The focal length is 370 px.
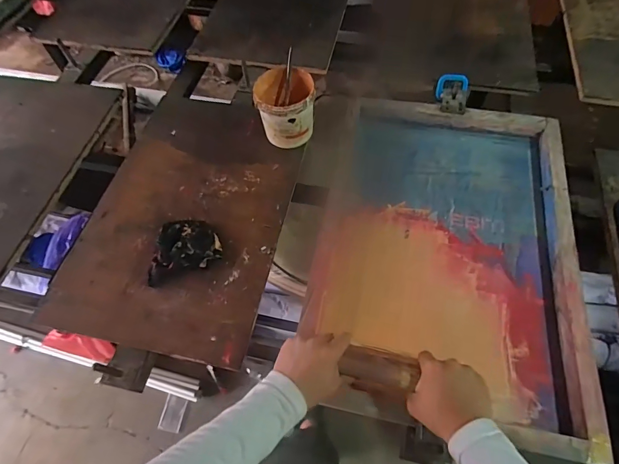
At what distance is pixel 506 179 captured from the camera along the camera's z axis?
766 mm

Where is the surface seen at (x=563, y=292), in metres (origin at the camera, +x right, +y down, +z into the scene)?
(0.429, 0.103, 0.620)

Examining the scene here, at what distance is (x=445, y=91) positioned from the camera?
0.883 metres

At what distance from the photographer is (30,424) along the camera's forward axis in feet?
4.503

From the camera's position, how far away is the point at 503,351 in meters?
0.601

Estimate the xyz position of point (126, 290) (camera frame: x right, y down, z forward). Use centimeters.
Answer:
(-35.1, 11.2, 70.1)

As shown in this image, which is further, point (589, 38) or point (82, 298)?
point (589, 38)

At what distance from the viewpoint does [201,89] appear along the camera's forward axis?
255.4 centimetres

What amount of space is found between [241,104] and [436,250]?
2.008 feet

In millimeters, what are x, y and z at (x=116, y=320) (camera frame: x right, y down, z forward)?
(-342, 157, 650)

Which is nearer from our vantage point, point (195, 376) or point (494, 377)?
point (494, 377)

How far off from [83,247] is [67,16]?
0.964 metres

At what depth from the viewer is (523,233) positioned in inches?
27.60

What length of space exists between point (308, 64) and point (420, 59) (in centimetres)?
33.2

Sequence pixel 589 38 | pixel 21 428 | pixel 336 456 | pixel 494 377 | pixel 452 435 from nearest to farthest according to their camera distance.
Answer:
pixel 452 435 → pixel 494 377 → pixel 589 38 → pixel 336 456 → pixel 21 428

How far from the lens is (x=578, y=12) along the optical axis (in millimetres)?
1070

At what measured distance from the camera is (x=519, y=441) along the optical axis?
1.711ft

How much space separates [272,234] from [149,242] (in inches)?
9.92

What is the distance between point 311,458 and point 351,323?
80.6cm

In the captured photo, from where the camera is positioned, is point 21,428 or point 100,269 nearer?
point 100,269

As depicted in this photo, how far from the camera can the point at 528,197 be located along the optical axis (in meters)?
0.741

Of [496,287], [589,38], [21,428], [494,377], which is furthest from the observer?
[21,428]

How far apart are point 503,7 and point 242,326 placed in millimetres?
1154
